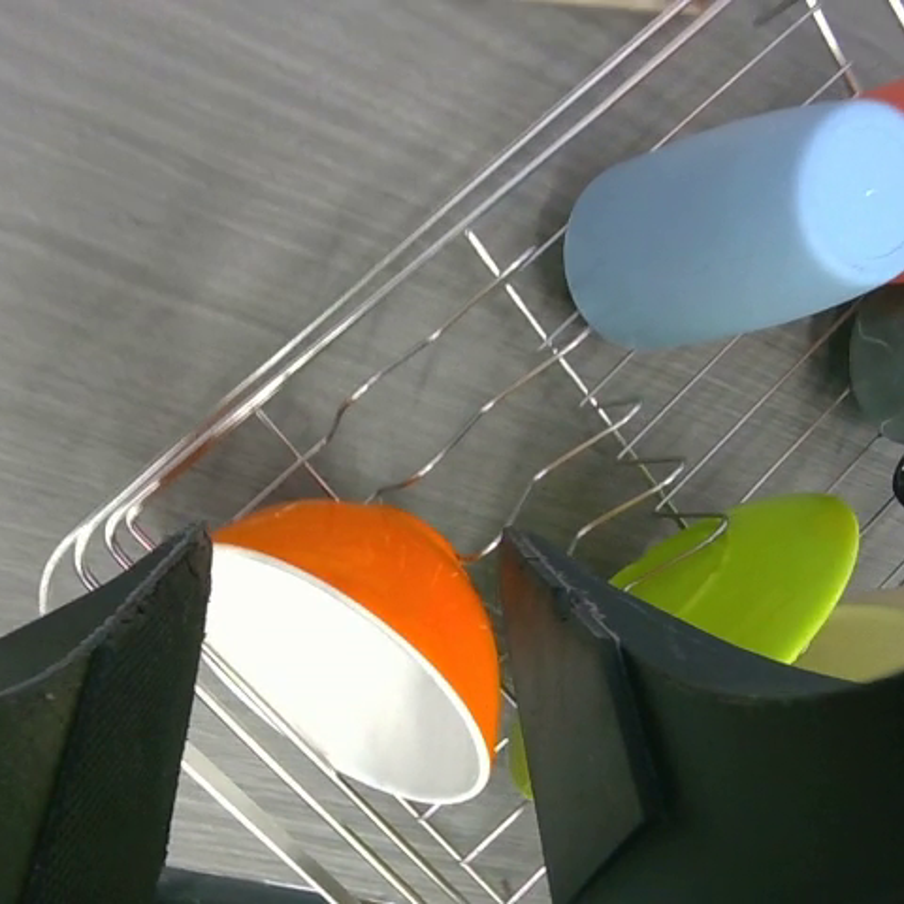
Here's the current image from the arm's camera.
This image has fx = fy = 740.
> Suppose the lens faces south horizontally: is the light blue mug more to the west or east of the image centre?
west
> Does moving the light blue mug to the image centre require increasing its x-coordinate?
no
